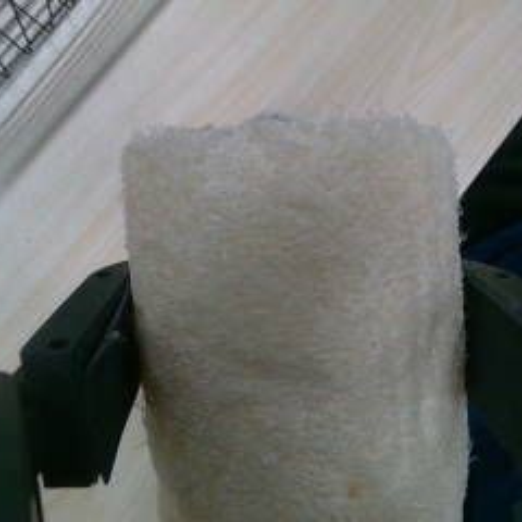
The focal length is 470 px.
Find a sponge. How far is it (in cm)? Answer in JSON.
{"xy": [292, 327], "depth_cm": 7.3}
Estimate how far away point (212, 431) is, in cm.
7.8
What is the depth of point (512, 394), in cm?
7.6
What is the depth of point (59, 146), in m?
0.204
